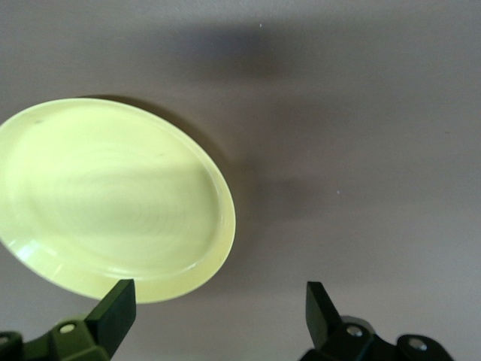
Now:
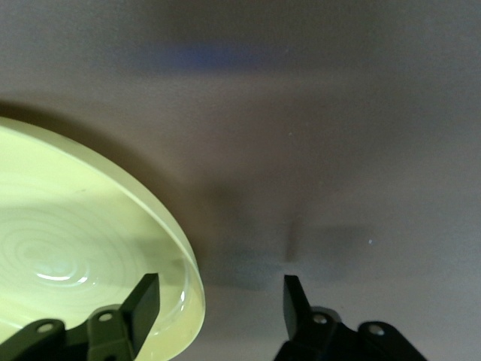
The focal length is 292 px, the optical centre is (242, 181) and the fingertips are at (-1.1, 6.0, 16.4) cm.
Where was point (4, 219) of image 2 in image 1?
[102, 176]
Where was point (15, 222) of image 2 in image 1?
[109, 178]
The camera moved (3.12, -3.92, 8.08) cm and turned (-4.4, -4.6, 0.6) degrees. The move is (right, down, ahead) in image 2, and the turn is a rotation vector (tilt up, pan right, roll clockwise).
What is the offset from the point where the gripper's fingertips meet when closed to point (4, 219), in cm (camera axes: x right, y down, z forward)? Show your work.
In image 1: (102, 176)
Lens distortion: small
Corrected for the turn = (102, 176) rotated by (4.4, 4.6, -0.6) degrees = (129, 155)
Shift in x = 129 - 4 = 125 px
Pixels from centre = 129 - 242 = -113 px
Depth = (focal length · move right - pixels from centre · move ahead) / shift = (292 · 3.12 - (-113) · 8.08) / 125 = (911.04 - (-913.04)) / 125 = 1824.08 / 125 = 14.6 cm
Right of the camera = (x - centre x) · depth / focal length = (4 - 242) · 14.6 / 292 = -11.9 cm
Down from the camera = (y - centre y) · depth / focal length = (219 - 181) · 14.6 / 292 = 1.9 cm
Offset = (right, down, depth) - fingertips = (-11.9, 1.9, 14.6) - (-1.1, 6.0, 16.4) = (-10.8, -4.1, -1.8) cm
Would closing now pinch that exact spot? no
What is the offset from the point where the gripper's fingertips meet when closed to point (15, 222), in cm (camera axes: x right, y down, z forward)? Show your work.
In image 1: (109, 178)
Lens distortion: small
Corrected for the turn = (109, 178) rotated by (4.4, 4.6, -0.6) degrees = (136, 157)
Shift in x = 136 - 15 = 121 px
Pixels from centre = 136 - 242 = -106 px
Depth = (focal length · move right - pixels from centre · move ahead) / shift = (292 · 3.12 - (-106) · 8.08) / 121 = (911.04 - (-856.48)) / 121 = 1767.52 / 121 = 14.6 cm
Right of the camera ≈ -11.5 cm
Down from the camera ≈ 2.1 cm
Offset = (right, down, depth) - fingertips = (-11.5, 2.1, 14.6) - (-1.1, 6.0, 16.4) = (-10.4, -3.9, -1.8) cm
Would closing now pinch that exact spot? no
